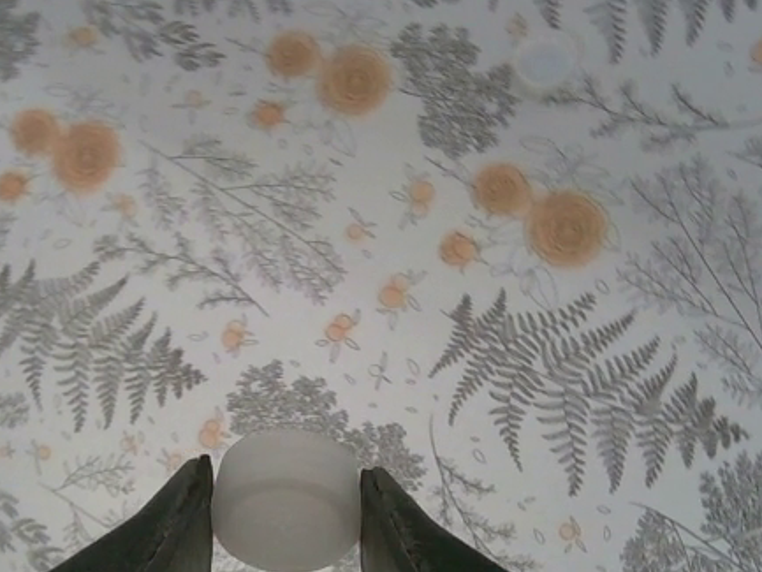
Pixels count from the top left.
Reading the image from its left edge, does the small round white plastic cap at (287, 484) come later than the small white bottle cap at (546, 58)?
no
If the rule is 'grab the small round white plastic cap at (287, 484) unless it is closer to the camera than the small white bottle cap at (546, 58)', should the small round white plastic cap at (287, 484) be grabbed?
no
Which way should the camera pan to bring the small white bottle cap at (546, 58) to the middle of the frame: right or left?
right
Suppose a depth sensor's output is colored so far things are bright and near things are dark. Which of the small white bottle cap at (546, 58) or the small round white plastic cap at (287, 484) shows up darker?
the small round white plastic cap
